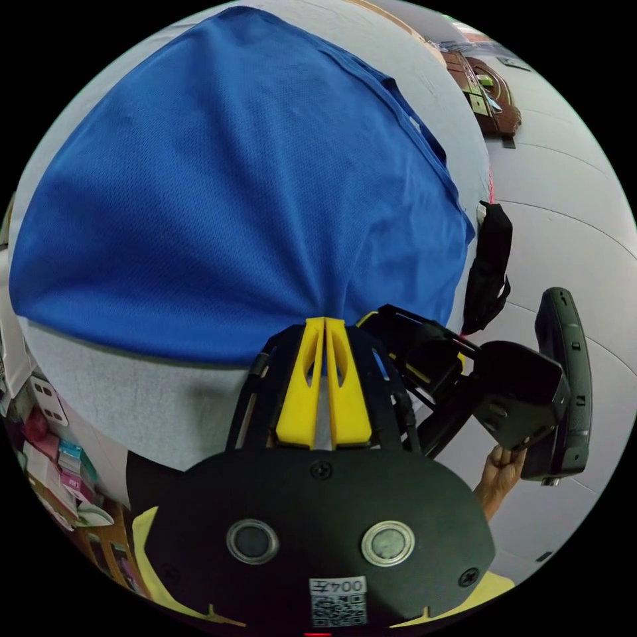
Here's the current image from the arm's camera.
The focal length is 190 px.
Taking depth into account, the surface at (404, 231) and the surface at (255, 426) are 248 millimetres apart.
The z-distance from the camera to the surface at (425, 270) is 256 millimetres.
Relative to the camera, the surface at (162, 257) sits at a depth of 87 millimetres.
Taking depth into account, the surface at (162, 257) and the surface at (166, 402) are 116 millimetres apart.
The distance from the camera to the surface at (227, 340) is 128 millimetres.
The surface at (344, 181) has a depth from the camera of 140 millimetres.
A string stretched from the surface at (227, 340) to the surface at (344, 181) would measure 169 millimetres.
